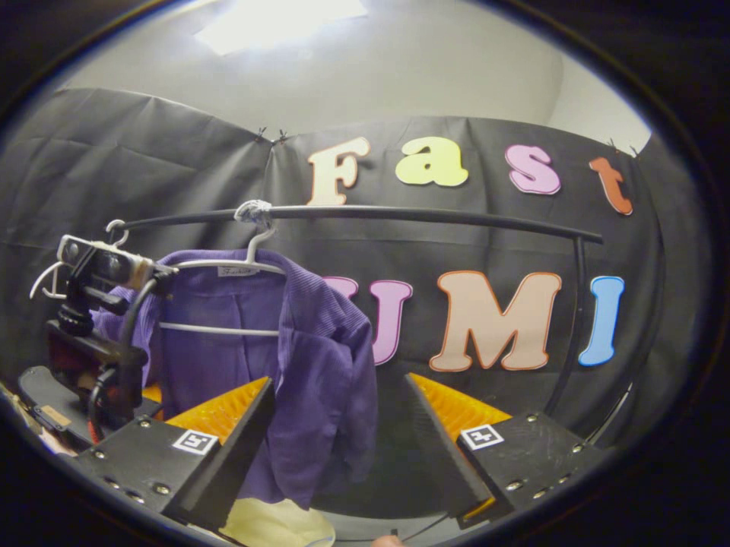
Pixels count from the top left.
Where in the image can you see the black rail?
(380, 215)
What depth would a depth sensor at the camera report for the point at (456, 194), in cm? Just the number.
65.8
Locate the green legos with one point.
green legos not visible
